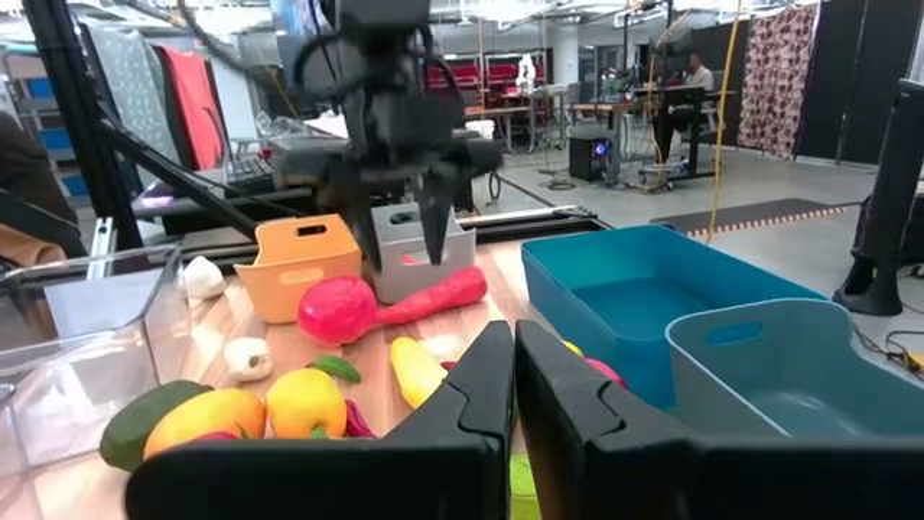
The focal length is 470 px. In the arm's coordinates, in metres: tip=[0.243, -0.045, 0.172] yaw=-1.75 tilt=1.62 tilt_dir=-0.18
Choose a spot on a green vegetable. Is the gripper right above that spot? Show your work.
Green vegetable: at (126, 432)
Spot straight below the gripper: below the image
Gap right in the image ≈ -0.248 m
Gap up in the image ≈ 0.160 m
Image right, in the arm's axes = (cos(yaw), sin(yaw)) = (cos(-1.75), sin(-1.75)) = (-0.178, -0.984)
Image up, in the arm's axes = (-sin(yaw), cos(yaw)) = (0.984, -0.178)
Move = gap right × image right + gap up × image up = -0.248 × (-0.178, -0.984) + 0.160 × (0.984, -0.178) = (0.202, 0.216) m
Target = tip + move = (0.243, -0.045) + (0.202, 0.216) = (0.445, 0.171) m
Distance to move = √(0.202² + 0.216²) = 0.296 m
Lined up (within 0.02 m)? 0.296 ≥ 0.02, so no
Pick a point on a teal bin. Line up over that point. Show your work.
Teal bin: at (774, 377)
Spot straight below the gripper: below the image
Gap right in the image ≈ 0.214 m
Gap up in the image ≈ 0.218 m
Image right, in the arm's axes = (cos(yaw), sin(yaw)) = (cos(-1.75), sin(-1.75)) = (-0.178, -0.984)
Image up, in the arm's axes = (-sin(yaw), cos(yaw)) = (0.984, -0.178)
Move = gap right × image right + gap up × image up = 0.214 × (-0.178, -0.984) + 0.218 × (0.984, -0.178) = (0.176, -0.249) m
Target = tip + move = (0.243, -0.045) + (0.176, -0.249) = (0.419, -0.294) m
Distance to move = √(0.176² + (-0.249)²) = 0.305 m
Lined up already (within 0.02 m)? 0.305 ≥ 0.02, so no
